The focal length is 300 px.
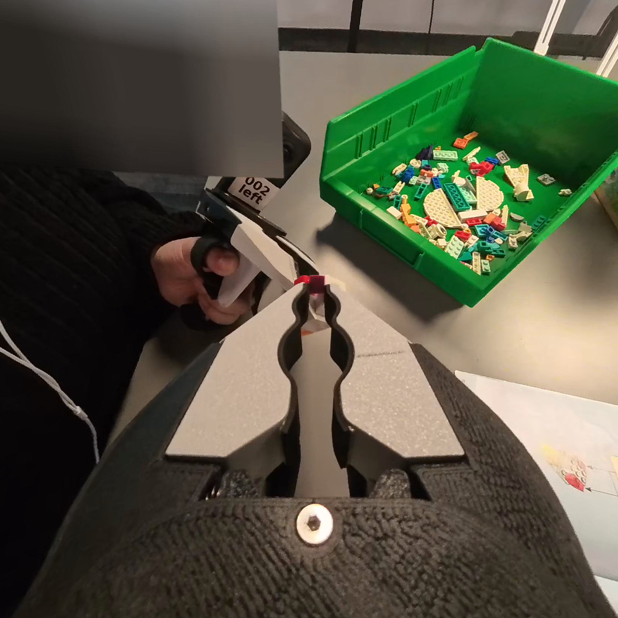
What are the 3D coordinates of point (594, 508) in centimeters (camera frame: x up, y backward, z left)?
(-13.8, -20.1, -19.8)

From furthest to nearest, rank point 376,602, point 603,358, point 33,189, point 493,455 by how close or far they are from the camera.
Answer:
point 603,358, point 33,189, point 493,455, point 376,602

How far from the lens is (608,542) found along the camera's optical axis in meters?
0.193

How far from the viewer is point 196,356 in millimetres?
282

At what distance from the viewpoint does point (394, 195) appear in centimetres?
37.9

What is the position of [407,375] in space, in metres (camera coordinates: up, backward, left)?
(-0.018, -0.083, -0.028)

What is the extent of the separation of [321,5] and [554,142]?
2.637 metres

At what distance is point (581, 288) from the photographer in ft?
1.008

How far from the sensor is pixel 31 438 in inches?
7.54

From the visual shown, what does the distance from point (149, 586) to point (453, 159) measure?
492 mm

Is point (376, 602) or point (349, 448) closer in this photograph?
point (376, 602)

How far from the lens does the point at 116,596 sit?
43 millimetres

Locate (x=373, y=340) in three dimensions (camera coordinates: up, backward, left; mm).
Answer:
(-10, -96, -21)

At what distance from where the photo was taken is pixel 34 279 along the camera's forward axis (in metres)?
0.201

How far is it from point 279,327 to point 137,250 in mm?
234

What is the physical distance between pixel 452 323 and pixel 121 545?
29.6cm

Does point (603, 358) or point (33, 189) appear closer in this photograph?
point (33, 189)

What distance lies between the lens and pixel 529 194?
1.205ft

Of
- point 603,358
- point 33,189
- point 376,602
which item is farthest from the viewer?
point 603,358

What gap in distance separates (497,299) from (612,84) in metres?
0.261

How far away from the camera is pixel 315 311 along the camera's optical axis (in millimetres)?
156

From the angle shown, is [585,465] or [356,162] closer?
[585,465]

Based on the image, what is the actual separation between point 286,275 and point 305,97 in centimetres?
47.3
